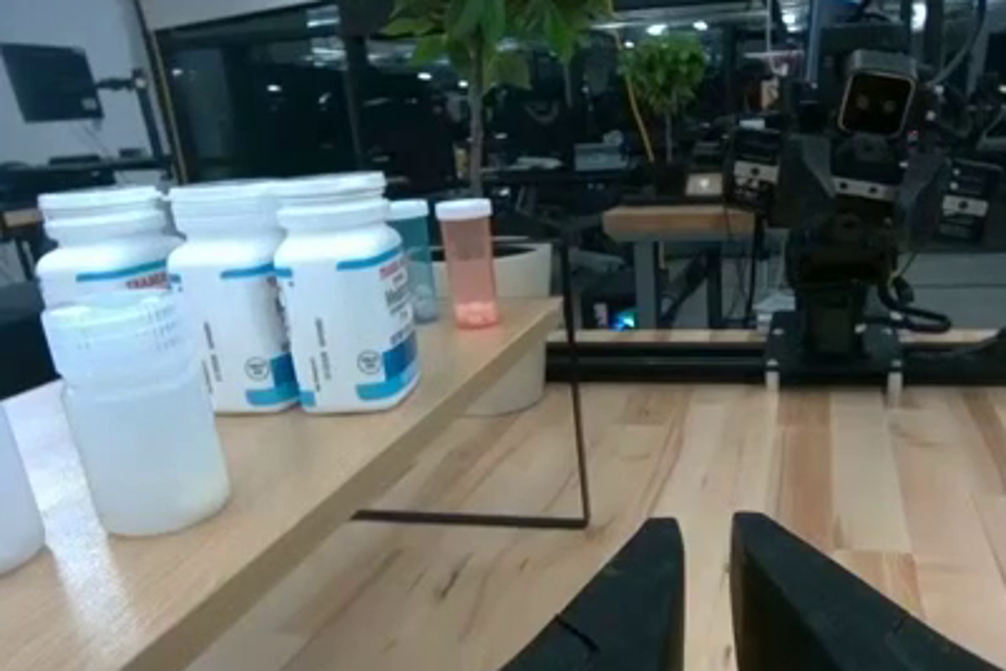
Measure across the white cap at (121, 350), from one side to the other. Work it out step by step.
Actual span ≈ 2.4 cm
Opposite edges: (107, 294), (130, 382)
Apparent span = √((130 − 107)² + (382 − 294)²) = 91 px
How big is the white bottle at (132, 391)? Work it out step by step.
Actual span ≈ 6.5 cm
Opposite edges: (104, 295), (174, 532)
Apparent span = √((174 − 104)² + (532 − 295)²) = 247 px
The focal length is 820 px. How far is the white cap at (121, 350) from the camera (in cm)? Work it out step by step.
Depth = focal length × actual span ÷ apparent span = 820 × 2.4 ÷ 91 = 21.6 cm
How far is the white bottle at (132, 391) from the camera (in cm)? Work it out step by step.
Depth = focal length × actual span ÷ apparent span = 820 × 6.5 ÷ 247 = 21.6 cm
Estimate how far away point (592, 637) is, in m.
0.070
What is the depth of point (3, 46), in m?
3.522
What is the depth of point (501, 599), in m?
0.446
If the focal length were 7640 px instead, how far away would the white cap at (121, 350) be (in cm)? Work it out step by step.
Depth = focal length × actual span ÷ apparent span = 7640 × 2.4 ÷ 91 = 201.5 cm
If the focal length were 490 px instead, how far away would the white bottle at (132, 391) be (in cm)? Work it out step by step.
Depth = focal length × actual span ÷ apparent span = 490 × 6.5 ÷ 247 = 12.9 cm
